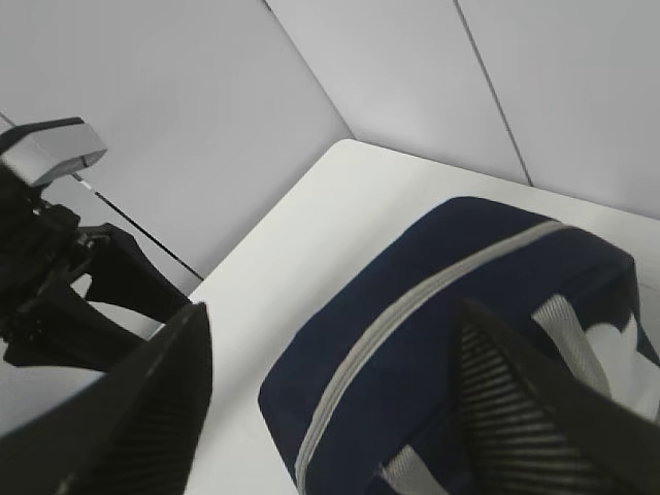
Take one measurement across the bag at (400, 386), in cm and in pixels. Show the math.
Real size ~ 23.7 cm
Edges: (286, 465), (609, 243)
Size in pixels = sqrt((609 - 286)**2 + (465 - 243)**2) = 392 px
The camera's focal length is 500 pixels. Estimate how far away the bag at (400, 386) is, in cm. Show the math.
Depth = focal length * real size / size in pixels = 500 * 23.7 / 392 = 30.2 cm
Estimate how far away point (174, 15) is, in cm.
74.8
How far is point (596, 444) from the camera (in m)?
0.065
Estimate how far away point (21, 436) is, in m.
0.069
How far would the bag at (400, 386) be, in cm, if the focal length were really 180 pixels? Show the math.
Depth = focal length * real size / size in pixels = 180 * 23.7 / 392 = 10.9 cm
